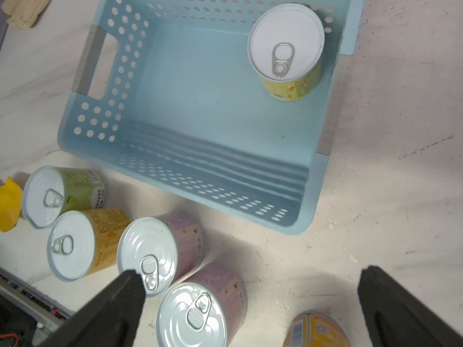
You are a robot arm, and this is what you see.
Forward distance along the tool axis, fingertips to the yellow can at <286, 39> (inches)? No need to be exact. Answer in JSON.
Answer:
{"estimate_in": 7}
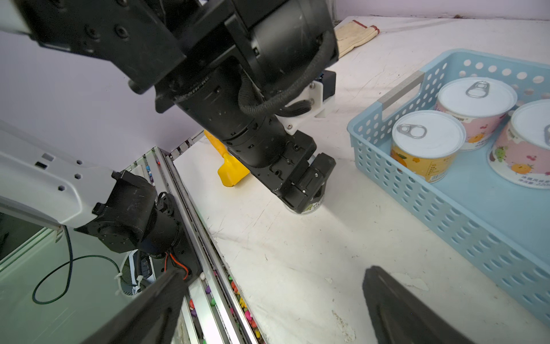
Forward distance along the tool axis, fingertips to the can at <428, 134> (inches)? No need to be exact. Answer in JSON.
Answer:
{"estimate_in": 7}
